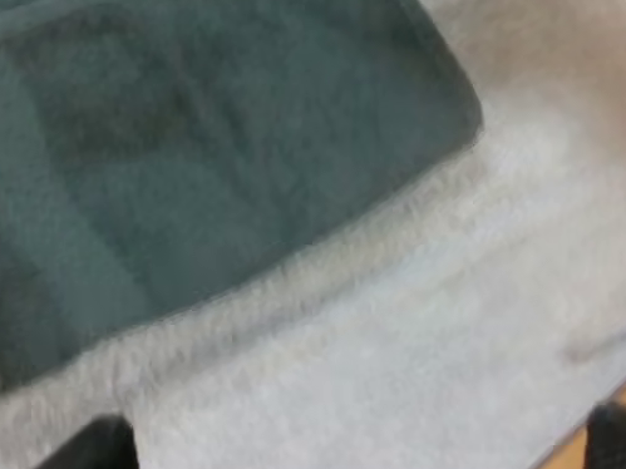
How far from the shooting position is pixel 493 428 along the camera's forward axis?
1.389ft

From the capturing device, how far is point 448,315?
407mm

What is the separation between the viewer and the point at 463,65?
42.1 cm

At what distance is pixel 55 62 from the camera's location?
290mm

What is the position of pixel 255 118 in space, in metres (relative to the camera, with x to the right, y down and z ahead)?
(-0.026, -0.052, 0.340)

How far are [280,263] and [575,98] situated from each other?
0.246m

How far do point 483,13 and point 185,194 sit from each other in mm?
217

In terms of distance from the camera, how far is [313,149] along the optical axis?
358mm

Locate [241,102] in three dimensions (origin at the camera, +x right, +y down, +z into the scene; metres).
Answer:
(-0.031, -0.058, 0.336)

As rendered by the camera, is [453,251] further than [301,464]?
Yes

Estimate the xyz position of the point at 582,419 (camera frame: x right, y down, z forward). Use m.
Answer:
(0.166, 0.114, 0.471)

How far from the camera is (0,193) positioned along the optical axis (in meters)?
0.278

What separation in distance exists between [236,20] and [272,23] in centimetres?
1.9

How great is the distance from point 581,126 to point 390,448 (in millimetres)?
242

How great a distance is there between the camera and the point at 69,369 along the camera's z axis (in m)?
0.290

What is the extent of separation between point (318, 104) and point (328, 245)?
6.7 centimetres

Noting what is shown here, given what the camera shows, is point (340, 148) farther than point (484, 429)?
No

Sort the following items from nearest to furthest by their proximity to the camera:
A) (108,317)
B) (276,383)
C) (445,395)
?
(108,317), (276,383), (445,395)

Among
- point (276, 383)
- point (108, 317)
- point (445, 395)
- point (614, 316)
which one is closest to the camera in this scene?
point (108, 317)

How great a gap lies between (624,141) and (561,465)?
0.217m

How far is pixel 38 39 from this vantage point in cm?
28.6

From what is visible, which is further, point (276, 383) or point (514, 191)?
point (514, 191)

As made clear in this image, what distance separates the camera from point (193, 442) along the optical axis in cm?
31.8
